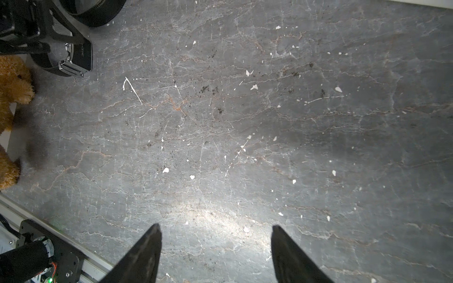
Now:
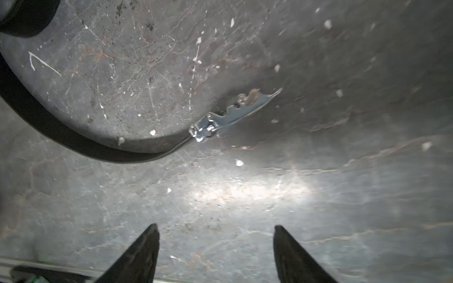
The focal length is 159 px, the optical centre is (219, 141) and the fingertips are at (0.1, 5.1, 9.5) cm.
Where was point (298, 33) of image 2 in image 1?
[314, 167]
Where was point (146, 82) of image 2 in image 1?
[202, 142]
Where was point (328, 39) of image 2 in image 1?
[331, 181]
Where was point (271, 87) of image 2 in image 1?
[286, 191]
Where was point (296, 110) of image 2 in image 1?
[297, 215]
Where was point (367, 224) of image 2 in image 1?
out of view
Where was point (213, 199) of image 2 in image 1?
[217, 246]
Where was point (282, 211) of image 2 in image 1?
[264, 279]
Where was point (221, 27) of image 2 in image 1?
[267, 137]
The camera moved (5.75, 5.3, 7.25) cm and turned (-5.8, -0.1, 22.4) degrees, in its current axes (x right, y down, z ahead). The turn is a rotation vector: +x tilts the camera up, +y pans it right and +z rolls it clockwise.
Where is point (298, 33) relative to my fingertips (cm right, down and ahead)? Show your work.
In image 1: (314, 167)
Lens distortion: small, but non-square pixels can throw off triangulation
Depth ≈ 14.7 cm
Right of the camera ≈ 7.3 cm
Down from the camera ≈ -9.4 cm
From the fingertips = (right, down, depth) - fingertips = (7.3, -9.4, 14.7) - (0.1, 5.1, 9.5) = (7.2, -14.5, 5.2) cm
Between the fingers? no
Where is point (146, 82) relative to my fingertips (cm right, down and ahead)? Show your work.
In image 1: (202, 142)
Lens distortion: small
Corrected for the turn = (202, 142) rotated by (5.8, 0.1, -22.4) degrees = (201, 133)
Disparity in x = 201 - 146 = 55 px
Pixels from centre = 201 - 219 = -18 px
Depth = (focal length · move right - pixels from centre · move ahead) / disparity = (159 · 5.75 - (-18) · 7.25) / 55 = (914.25 - (-130.5)) / 55 = 1044.75 / 55 = 19.0 cm
Right of the camera ≈ -8.7 cm
Down from the camera ≈ -6.6 cm
From the fingertips = (right, down, depth) - fingertips = (-8.7, -6.6, 19.0) - (0.1, 5.1, 9.5) = (-8.8, -11.7, 9.5) cm
Between the fingers? no
